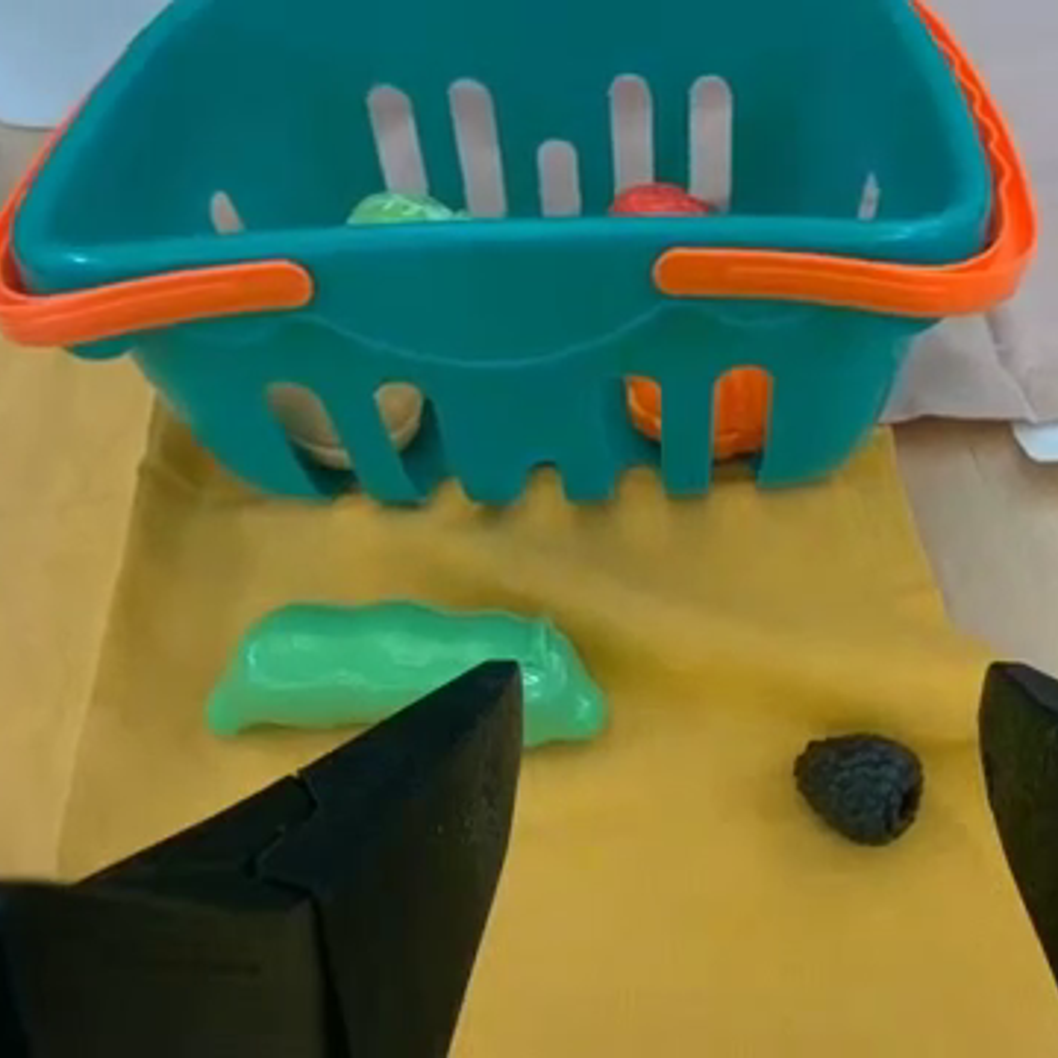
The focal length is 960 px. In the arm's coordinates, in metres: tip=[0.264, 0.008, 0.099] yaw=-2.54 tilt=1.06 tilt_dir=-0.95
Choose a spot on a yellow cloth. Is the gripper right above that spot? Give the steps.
Yellow cloth: at (703, 936)
Where the gripper would land: (740, 981)
Gap right in the image ≈ -0.007 m
Gap up in the image ≈ 0.008 m
Image right, in the arm's axes = (cos(yaw), sin(yaw)) = (cos(-2.54), sin(-2.54)) = (-0.824, -0.566)
Image up, in the arm's axes = (-sin(yaw), cos(yaw)) = (0.566, -0.824)
Move = gap right · image right + gap up · image up = -0.007 · (-0.824, -0.566) + 0.008 · (0.566, -0.824) = (0.010, -0.003) m
Target = tip + move = (0.264, 0.008) + (0.010, -0.003) = (0.274, 0.005) m
Distance to move = √(0.010² + (-0.003)²) = 0.010 m
Lined up (within 0.02 m)? 0.010 < 0.02, so yes
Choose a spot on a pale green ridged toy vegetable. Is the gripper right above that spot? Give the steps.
Pale green ridged toy vegetable: at (330, 662)
Where the gripper would land: (740, 981)
Gap right in the image ≈ -0.089 m
Gap up in the image ≈ 0.061 m
Image right, in the arm's axes = (cos(yaw), sin(yaw)) = (cos(-2.54), sin(-2.54)) = (-0.824, -0.566)
Image up, in the arm's axes = (-sin(yaw), cos(yaw)) = (0.566, -0.824)
Move = gap right · image right + gap up · image up = -0.089 · (-0.824, -0.566) + 0.061 · (0.566, -0.824) = (0.108, 0.000) m
Target = tip + move = (0.264, 0.008) + (0.108, 0.000) = (0.372, 0.008) m
Distance to move = √(0.108² + 0.000²) = 0.108 m
Lined up (within 0.02 m)? 0.108 ≥ 0.02, so no
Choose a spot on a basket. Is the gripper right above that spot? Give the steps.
Basket: at (515, 310)
Where the gripper would land: (740, 981)
Gap right in the image ≈ -0.041 m
Gap up in the image ≈ 0.098 m
Image right, in the arm's axes = (cos(yaw), sin(yaw)) = (cos(-2.54), sin(-2.54)) = (-0.824, -0.566)
Image up, in the arm's axes = (-sin(yaw), cos(yaw)) = (0.566, -0.824)
Move = gap right · image right + gap up · image up = -0.041 · (-0.824, -0.566) + 0.098 · (0.566, -0.824) = (0.089, -0.058) m
Target = tip + move = (0.264, 0.008) + (0.089, -0.058) = (0.353, -0.050) m
Distance to move = √(0.089² + (-0.058)²) = 0.106 m
Lined up (within 0.02 m)? 0.106 ≥ 0.02, so no
